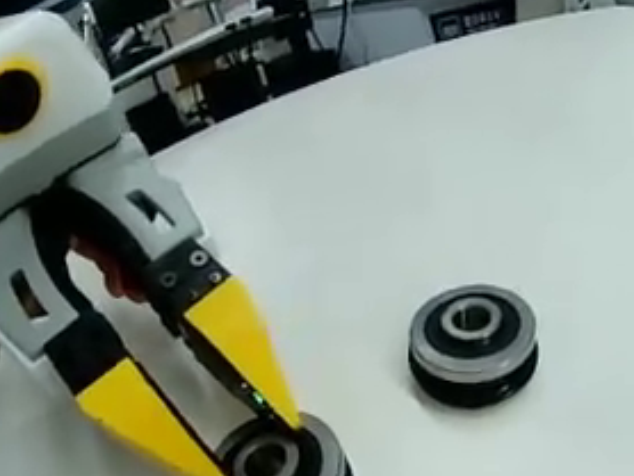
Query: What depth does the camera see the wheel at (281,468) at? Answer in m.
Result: Around 0.119 meters.
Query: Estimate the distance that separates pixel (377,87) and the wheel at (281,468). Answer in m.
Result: Around 0.471 meters.
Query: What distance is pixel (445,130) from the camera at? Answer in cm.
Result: Around 35.1 centimeters.
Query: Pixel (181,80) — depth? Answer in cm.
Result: Around 374.7 centimeters.
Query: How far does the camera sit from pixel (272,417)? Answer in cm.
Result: Around 13.0 centimeters.
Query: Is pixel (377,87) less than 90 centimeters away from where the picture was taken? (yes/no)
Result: Yes.
